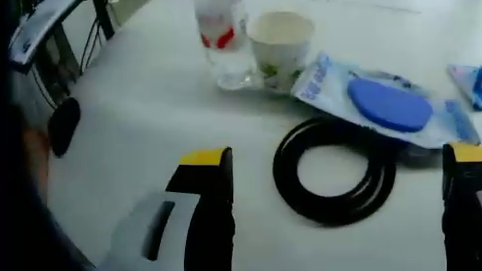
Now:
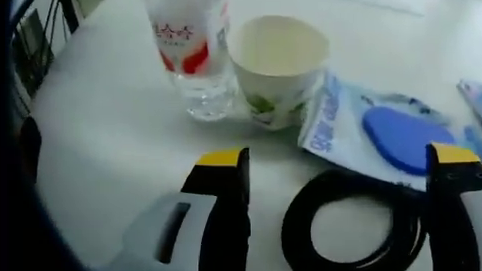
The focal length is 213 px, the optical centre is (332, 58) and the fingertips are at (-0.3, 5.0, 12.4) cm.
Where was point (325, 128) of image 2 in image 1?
[314, 87]
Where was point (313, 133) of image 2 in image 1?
[304, 88]
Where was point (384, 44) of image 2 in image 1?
[379, 36]
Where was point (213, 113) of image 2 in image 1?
[235, 83]
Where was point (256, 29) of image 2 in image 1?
[267, 20]
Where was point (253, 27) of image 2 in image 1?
[265, 18]
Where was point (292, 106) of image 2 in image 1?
[290, 71]
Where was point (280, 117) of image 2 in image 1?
[283, 81]
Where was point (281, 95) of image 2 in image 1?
[281, 61]
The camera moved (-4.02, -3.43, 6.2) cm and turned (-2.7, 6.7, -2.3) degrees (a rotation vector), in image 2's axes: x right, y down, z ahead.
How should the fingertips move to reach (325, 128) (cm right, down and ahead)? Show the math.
In image 1: (314, 87)
Lens distortion: small
Corrected for the turn = (314, 87) rotated by (2.7, -6.7, 2.3) degrees = (288, 76)
Parallax in y = 76 - 128 = -52 px
Pixels from centre = 76 - 58 = 18 px
Depth = (focal length * move down - pixels from centre * move ahead) / parallax = (213 * (-3.43) - 18 * 6.2) / (-52) = (-730.59 - 111.6) / (-52) = -842.19 / (-52) = 16.2 cm
Right of the camera ~ -0.5 cm
Down from the camera ~ 5.5 cm
From the fingertips = (right, down, depth) - fingertips = (-0.5, 5.5, 16.2) - (-0.3, 5.0, 12.4) = (-0.2, 0.5, 3.8) cm
Between the fingers? no
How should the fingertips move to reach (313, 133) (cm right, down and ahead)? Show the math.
In image 1: (304, 88)
Lens distortion: small
Corrected for the turn = (304, 88) rotated by (2.7, -6.7, 2.3) degrees = (277, 77)
Parallax in y = 77 - 133 = -56 px
Pixels from centre = 77 - 58 = 19 px
Depth = (focal length * move down - pixels from centre * move ahead) / parallax = (213 * (-3.43) - 19 * 6.2) / (-56) = (-730.59 - 117.8) / (-56) = -848.39 / (-56) = 15.1 cm
Right of the camera ~ -1.4 cm
Down from the camera ~ 5.6 cm
From the fingertips = (right, down, depth) - fingertips = (-1.4, 5.6, 15.1) - (-0.3, 5.0, 12.4) = (-1.1, 0.6, 2.7) cm
Between the fingers? no
